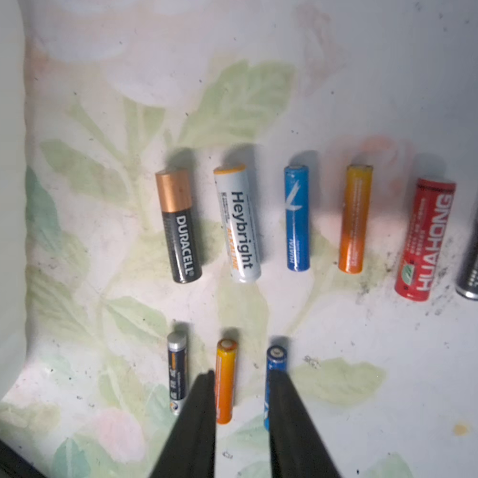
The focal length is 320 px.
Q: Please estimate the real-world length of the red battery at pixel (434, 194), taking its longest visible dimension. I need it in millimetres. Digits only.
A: 48
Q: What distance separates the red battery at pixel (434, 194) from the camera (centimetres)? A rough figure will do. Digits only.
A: 12
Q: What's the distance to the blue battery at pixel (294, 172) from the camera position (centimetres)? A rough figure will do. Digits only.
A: 13
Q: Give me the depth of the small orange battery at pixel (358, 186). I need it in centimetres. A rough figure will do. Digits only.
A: 13
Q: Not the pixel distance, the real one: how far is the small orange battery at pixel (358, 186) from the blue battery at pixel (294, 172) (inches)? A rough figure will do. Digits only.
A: 1
